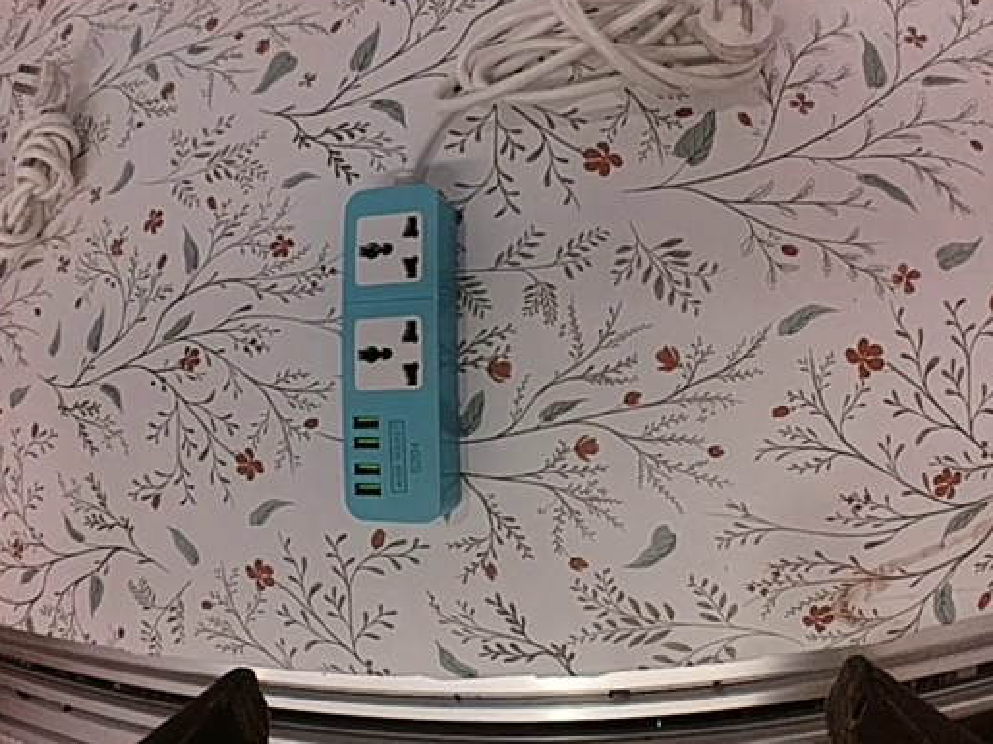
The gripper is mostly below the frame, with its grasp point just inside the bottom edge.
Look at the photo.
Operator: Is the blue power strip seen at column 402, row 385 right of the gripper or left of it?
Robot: Left
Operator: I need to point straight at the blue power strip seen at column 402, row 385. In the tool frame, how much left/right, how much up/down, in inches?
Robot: Left 2.5 in and down 1.7 in
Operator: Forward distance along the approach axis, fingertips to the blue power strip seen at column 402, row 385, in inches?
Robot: 8.1 in
